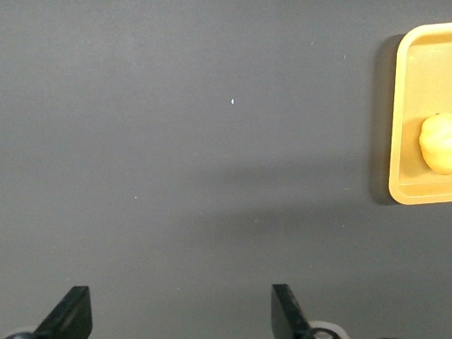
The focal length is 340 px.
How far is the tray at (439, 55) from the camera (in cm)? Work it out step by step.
Real span ≈ 26.6 cm
Opposite edges: (434, 24), (434, 201)
Span in the image = 201 − 24 = 177 px
Distance = focal length × real span ÷ span in the image = 340 × 26.6 ÷ 177 = 51.1 cm
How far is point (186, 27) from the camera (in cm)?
49.5
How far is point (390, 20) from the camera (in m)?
0.493
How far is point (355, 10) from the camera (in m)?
0.489
